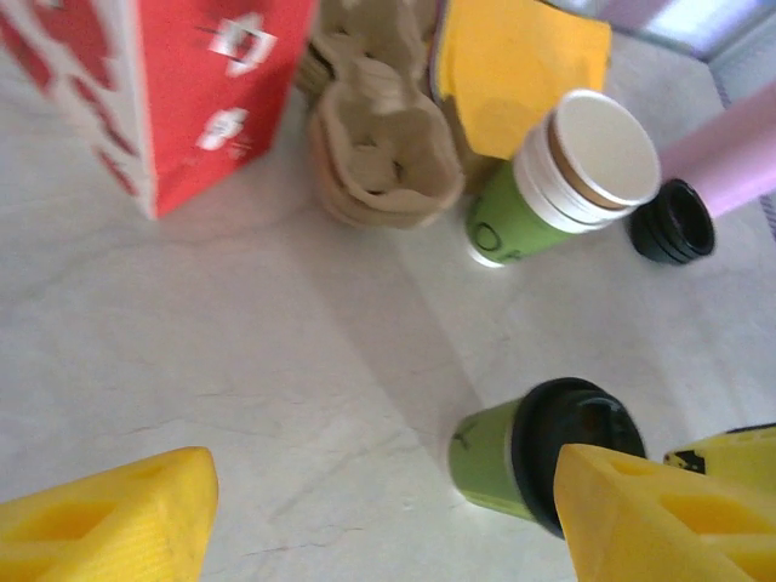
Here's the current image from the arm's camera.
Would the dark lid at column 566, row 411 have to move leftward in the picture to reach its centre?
yes
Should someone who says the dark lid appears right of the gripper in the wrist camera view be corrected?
no
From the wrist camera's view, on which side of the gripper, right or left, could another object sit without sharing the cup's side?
left
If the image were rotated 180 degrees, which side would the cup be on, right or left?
left
